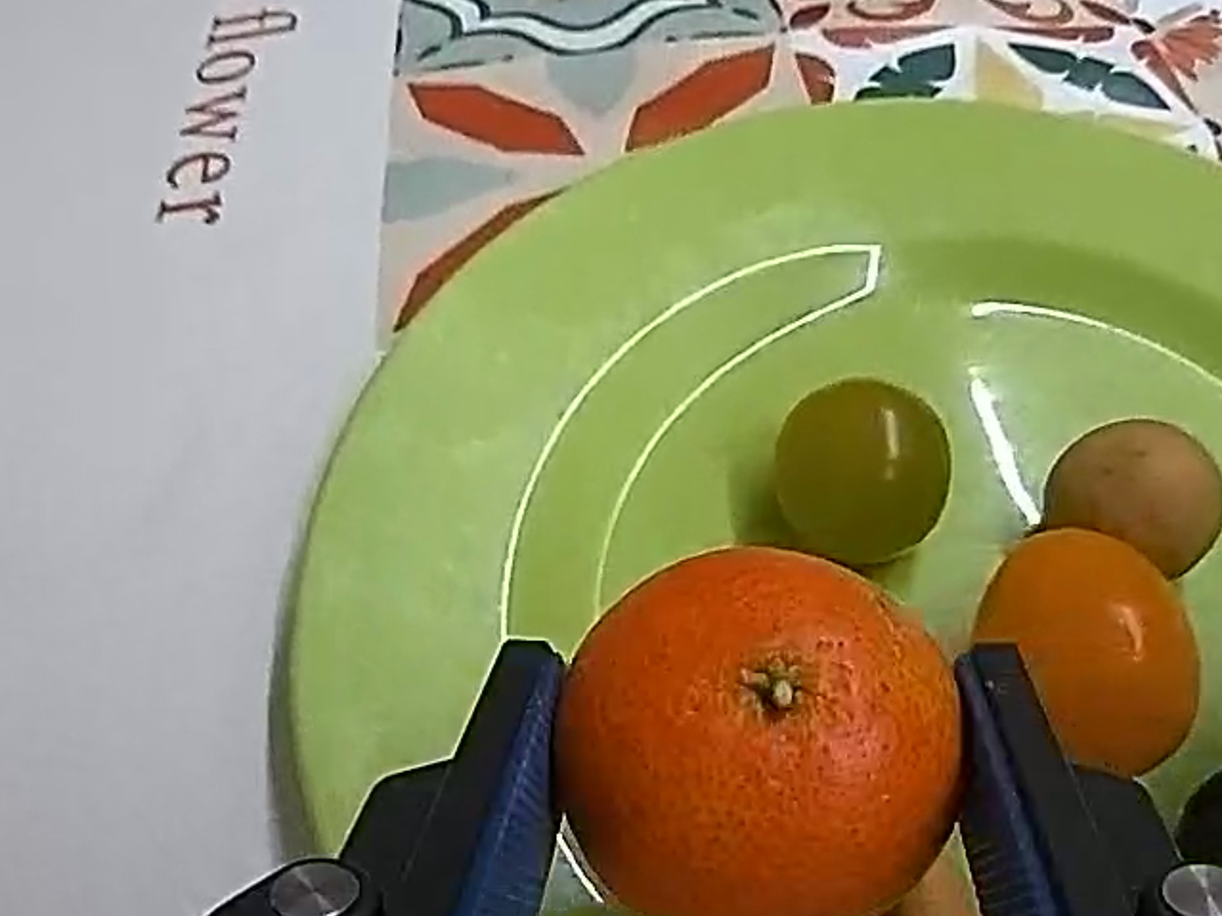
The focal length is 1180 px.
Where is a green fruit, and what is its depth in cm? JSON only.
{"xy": [861, 467], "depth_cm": 17.6}
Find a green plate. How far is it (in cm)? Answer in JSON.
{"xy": [574, 415], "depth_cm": 19.4}
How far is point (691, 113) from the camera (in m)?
0.268
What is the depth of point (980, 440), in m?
0.204
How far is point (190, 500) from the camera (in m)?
0.195
